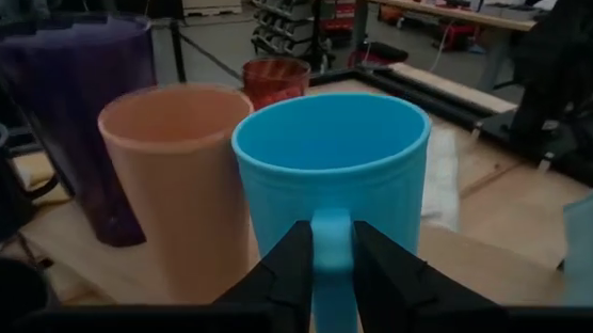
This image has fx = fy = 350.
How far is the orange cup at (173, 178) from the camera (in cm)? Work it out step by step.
Real span ≈ 13.6 cm
Endpoints: (170, 294), (176, 86)
Span in the image = √((176 − 170)² + (294 − 86)²) = 208 px
Distance from the camera = focal length × real span / span in the image = 350 × 13.6 / 208 = 22.9 cm
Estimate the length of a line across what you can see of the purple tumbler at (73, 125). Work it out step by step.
Real span ≈ 13.6 cm
Endpoints: (62, 15), (82, 208)
Span in the image = √((82 − 62)² + (208 − 15)²) = 194 px
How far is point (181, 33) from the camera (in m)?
4.412
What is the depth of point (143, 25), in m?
0.225
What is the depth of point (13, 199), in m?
0.317
